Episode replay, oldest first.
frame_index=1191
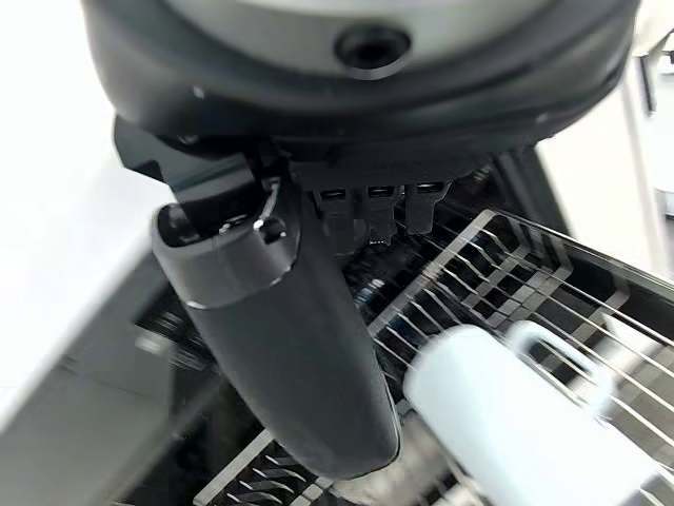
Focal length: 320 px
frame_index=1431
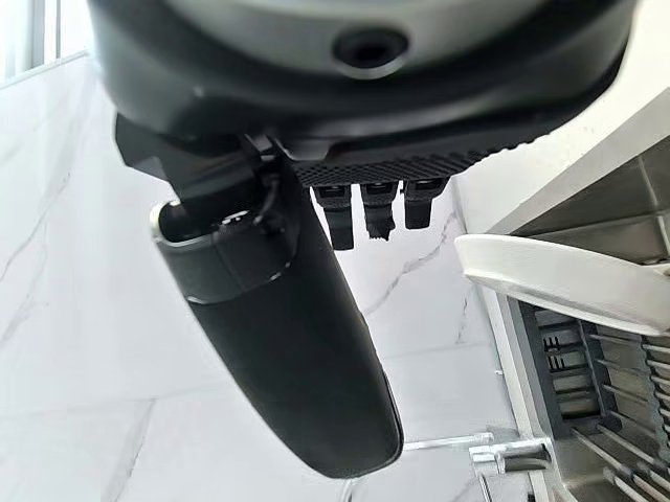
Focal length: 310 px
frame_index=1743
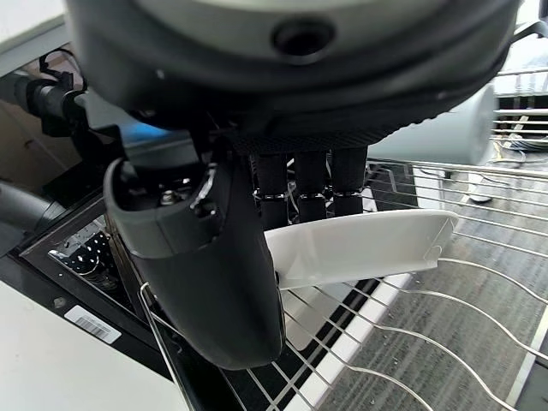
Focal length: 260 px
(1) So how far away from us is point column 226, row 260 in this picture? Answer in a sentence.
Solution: It's 6.1 centimetres away.
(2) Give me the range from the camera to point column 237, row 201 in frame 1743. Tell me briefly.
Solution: Estimated at 6.0 centimetres.
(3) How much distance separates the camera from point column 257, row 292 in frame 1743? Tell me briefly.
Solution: Close to 7.1 centimetres.
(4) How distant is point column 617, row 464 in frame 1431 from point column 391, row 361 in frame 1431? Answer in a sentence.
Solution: That's roughly 31.4 centimetres.
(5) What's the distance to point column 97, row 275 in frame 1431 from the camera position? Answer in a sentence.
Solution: I'd estimate 67.1 centimetres.
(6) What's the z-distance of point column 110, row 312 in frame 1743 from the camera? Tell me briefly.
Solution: Around 25.8 centimetres.
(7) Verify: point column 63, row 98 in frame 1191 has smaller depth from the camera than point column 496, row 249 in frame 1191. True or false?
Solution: true
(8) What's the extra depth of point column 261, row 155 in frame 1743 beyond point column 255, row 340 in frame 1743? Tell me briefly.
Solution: 2.7 centimetres.
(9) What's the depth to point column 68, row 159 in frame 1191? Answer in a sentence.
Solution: It's roughly 14.4 centimetres from the lens.
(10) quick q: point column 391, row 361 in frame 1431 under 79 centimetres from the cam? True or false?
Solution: true
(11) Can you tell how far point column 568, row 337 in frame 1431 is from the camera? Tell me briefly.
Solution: 38.5 centimetres or so.
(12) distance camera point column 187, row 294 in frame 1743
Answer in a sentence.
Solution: I'd estimate 6.3 centimetres.
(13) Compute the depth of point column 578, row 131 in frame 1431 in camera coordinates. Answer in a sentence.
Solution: That's 23.8 centimetres.
